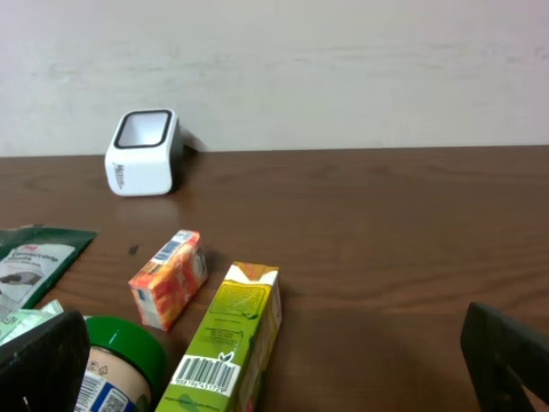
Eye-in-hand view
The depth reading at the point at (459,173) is 0.511 m.
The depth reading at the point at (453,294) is 0.322 m.
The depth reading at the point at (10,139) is 0.648 m.
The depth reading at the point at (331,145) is 0.602 m.
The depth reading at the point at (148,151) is 0.481 m.
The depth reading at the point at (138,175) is 0.486 m.
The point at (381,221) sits 0.425 m from the camera.
